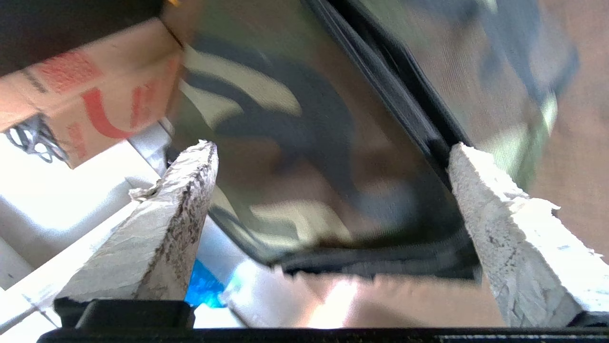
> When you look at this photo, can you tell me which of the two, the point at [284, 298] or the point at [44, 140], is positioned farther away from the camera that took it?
The point at [284, 298]
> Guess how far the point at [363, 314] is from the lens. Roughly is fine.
726 mm
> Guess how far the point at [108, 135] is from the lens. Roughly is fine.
611 mm
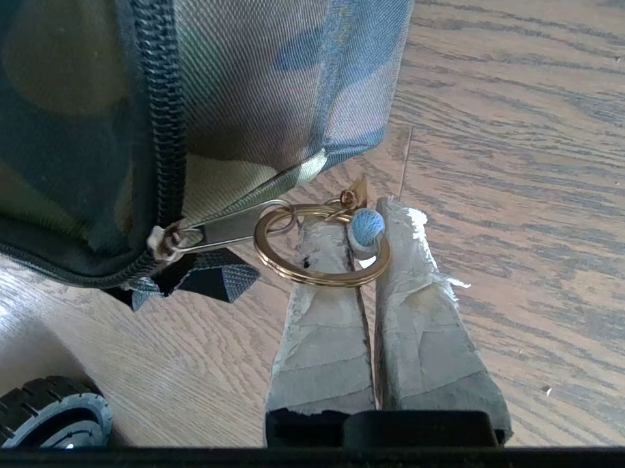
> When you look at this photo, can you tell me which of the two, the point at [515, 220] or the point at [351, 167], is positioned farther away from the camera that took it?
The point at [351, 167]
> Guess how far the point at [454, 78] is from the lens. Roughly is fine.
206 mm
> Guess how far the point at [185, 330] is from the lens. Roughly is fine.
385 mm
